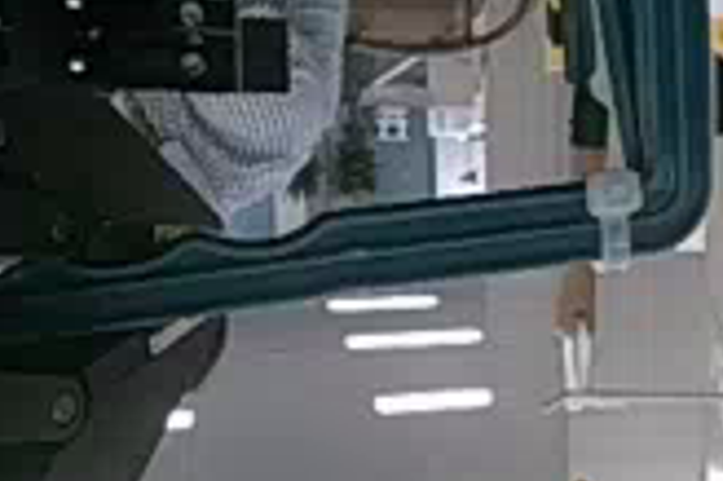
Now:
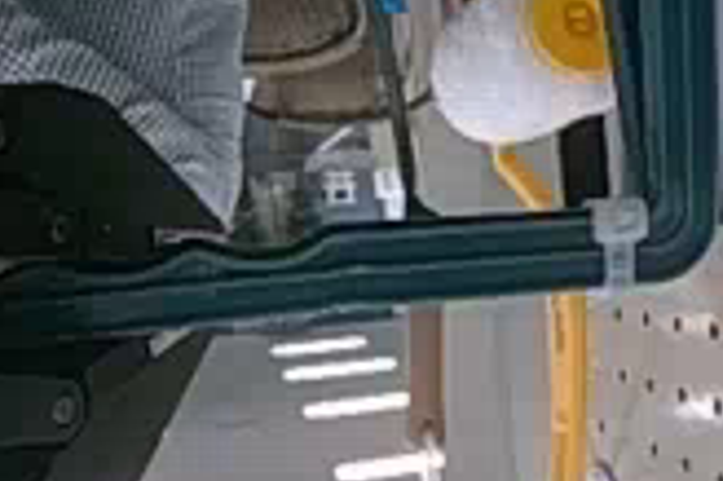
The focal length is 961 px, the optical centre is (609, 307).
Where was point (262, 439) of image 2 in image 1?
[302, 365]
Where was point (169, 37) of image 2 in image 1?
out of view
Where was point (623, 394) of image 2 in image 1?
out of view
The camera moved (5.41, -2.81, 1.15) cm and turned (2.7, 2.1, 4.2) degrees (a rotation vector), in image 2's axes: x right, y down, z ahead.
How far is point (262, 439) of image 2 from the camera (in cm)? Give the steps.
In image 1: (302, 365)
Lens distortion: small
Without the rotation = (302, 365) rotated by (-2.7, -2.1, -4.2) degrees = (268, 436)
Parallax in x = 268 - 262 = 6 px, too small to triangulate
Estimated depth ~ 377.3 cm
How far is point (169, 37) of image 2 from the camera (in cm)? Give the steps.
In image 1: out of view, so can't triangulate
Estimated depth ~ 101.7 cm
